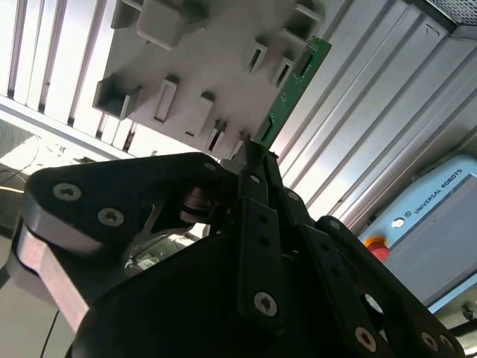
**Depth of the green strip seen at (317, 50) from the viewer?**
15.8 centimeters

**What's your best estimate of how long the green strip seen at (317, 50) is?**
6.3 centimeters

